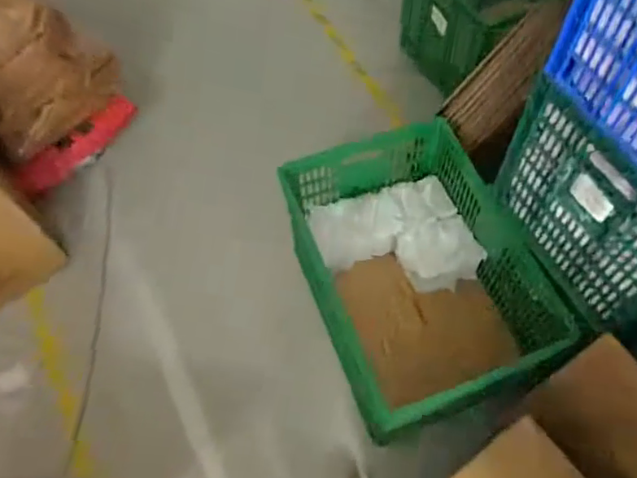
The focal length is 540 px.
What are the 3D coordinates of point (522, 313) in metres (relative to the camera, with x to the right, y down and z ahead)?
(0.506, 0.183, 1.300)

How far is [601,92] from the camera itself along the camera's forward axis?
2.785 feet

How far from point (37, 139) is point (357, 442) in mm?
1260

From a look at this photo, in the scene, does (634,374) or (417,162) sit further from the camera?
(417,162)

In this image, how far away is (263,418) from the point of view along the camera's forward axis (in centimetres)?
150.4

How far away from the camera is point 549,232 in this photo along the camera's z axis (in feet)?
3.757

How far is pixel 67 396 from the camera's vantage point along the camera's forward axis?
148.4 cm

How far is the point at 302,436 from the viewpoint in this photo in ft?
4.834

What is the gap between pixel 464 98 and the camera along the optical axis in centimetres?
135.8

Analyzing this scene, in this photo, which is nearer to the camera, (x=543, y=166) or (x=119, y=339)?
(x=543, y=166)

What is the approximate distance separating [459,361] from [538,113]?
2.257 ft

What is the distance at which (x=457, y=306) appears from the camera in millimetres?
1415

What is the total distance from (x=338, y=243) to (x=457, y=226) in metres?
0.334

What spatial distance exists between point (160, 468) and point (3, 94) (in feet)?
3.581

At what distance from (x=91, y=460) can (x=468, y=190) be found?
46.75 inches

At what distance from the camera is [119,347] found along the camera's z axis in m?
1.560

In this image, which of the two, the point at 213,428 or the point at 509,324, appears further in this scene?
the point at 213,428

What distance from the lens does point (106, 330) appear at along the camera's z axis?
1.570 meters

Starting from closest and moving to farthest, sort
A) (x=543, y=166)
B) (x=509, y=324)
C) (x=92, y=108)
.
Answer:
(x=543, y=166) → (x=509, y=324) → (x=92, y=108)

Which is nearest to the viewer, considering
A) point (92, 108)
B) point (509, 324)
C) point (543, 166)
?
point (543, 166)

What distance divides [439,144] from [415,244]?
0.281 metres

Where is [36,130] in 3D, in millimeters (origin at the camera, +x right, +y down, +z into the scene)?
(-807, -312, 1644)

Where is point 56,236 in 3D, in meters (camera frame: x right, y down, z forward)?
(-0.792, -0.007, 1.736)
